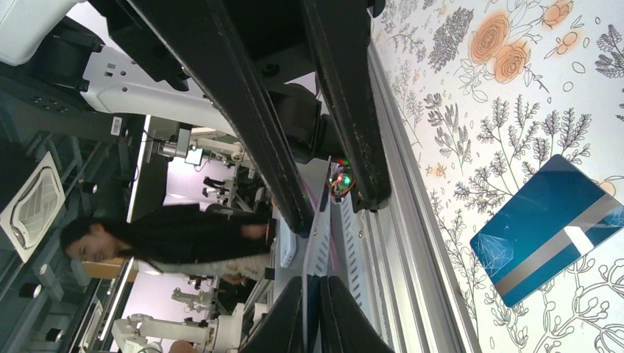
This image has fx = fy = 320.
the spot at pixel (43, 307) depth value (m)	3.84
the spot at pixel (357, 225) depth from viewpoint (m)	0.41
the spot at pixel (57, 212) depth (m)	3.91
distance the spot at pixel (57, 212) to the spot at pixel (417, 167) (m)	4.90
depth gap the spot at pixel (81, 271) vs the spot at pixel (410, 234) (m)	3.77
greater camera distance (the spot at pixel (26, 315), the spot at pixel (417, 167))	spot at pixel (26, 315)
